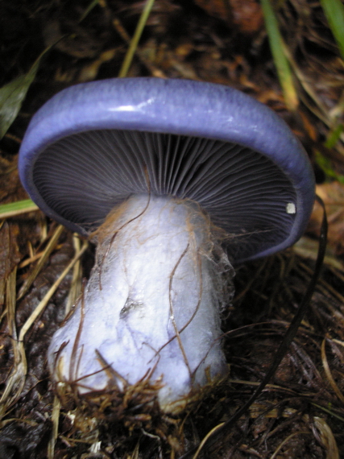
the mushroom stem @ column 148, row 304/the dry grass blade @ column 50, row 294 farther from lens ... dry grass blade
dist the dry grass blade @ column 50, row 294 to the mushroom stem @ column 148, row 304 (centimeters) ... 4
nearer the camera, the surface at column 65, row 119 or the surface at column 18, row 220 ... surface at column 65, row 119
